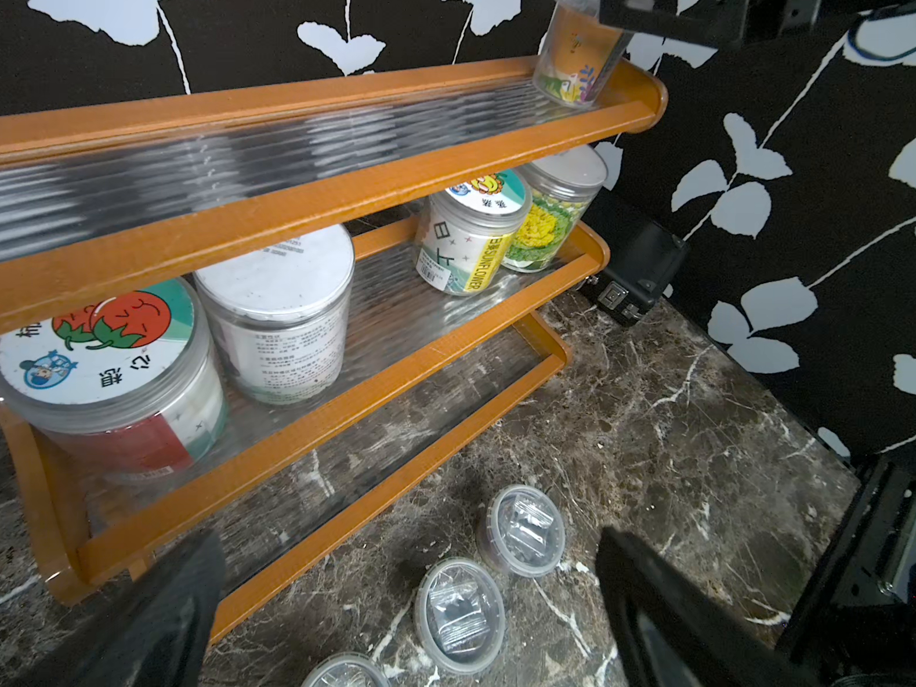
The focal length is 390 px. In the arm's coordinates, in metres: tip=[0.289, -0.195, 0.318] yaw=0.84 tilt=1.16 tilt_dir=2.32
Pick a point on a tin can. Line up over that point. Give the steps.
Tin can: at (565, 177)
Going straight down, the gripper lands at: (339, 634)
Gap right in the picture ≈ 0.139 m
Gap up in the picture ≈ 0.271 m
Picture right, in the arm's axes = (cos(yaw), sin(yaw)) = (cos(0.84), sin(0.84)) = (0.667, 0.745)
Picture up, in the arm's axes = (-sin(yaw), cos(yaw)) = (-0.745, 0.667)
Move = gap right * picture right + gap up * picture up = 0.139 * (0.667, 0.745) + 0.271 * (-0.745, 0.667) = (-0.109, 0.284) m
Goal = tip + move = (0.289, -0.195) + (-0.109, 0.284) = (0.180, 0.089) m
Length of the move = sqrt((-0.109)^2 + 0.284^2) = 0.304 m
Lined up to begin with (within 0.02 m)? 0.304 >= 0.02, so no
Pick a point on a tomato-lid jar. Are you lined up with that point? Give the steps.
Tomato-lid jar: at (109, 373)
Going straight down, the gripper lands at: (339, 634)
Gap right in the picture ≈ -0.119 m
Gap up in the picture ≈ 0.071 m
Picture right, in the arm's axes = (cos(yaw), sin(yaw)) = (cos(0.84), sin(0.84)) = (0.667, 0.745)
Picture up, in the arm's axes = (-sin(yaw), cos(yaw)) = (-0.745, 0.667)
Move = gap right * picture right + gap up * picture up = -0.119 * (0.667, 0.745) + 0.071 * (-0.745, 0.667) = (-0.132, -0.041) m
Goal = tip + move = (0.289, -0.195) + (-0.132, -0.041) = (0.157, -0.236) m
Length of the move = sqrt((-0.132)^2 + (-0.041)^2) = 0.138 m
Lined up (within 0.02 m)? 0.138 >= 0.02, so no
